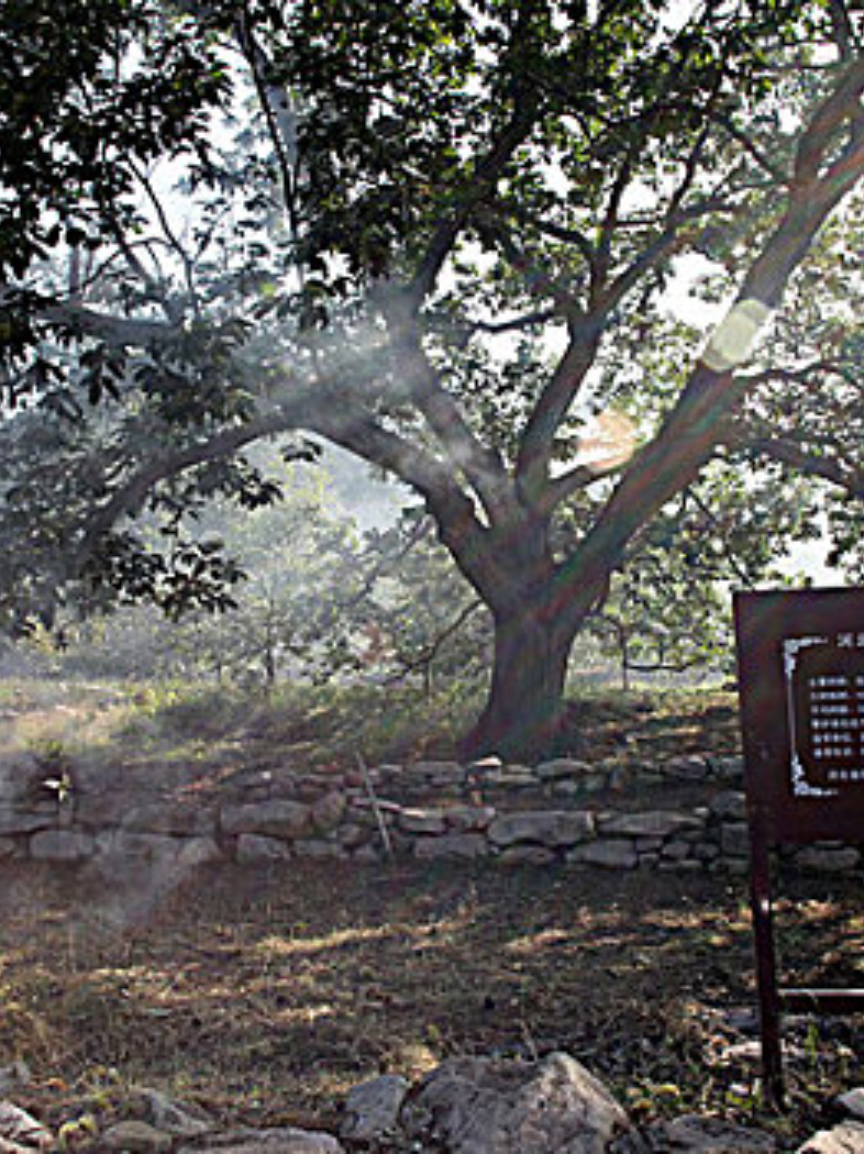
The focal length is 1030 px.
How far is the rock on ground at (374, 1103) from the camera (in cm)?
302.1
